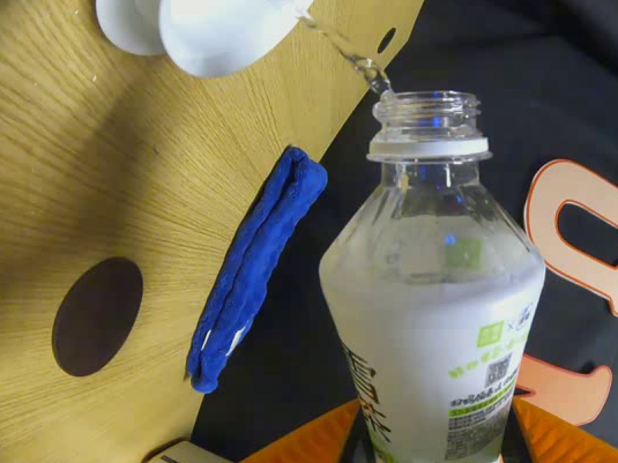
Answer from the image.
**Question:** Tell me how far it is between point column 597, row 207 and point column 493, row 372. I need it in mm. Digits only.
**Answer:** 549

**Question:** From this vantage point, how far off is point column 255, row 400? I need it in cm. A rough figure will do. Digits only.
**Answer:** 40

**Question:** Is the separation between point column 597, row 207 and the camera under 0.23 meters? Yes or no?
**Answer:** no

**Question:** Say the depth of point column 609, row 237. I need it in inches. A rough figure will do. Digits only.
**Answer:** 17

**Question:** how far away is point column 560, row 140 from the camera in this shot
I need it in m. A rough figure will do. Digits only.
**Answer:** 0.46

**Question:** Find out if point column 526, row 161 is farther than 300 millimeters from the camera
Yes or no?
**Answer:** yes

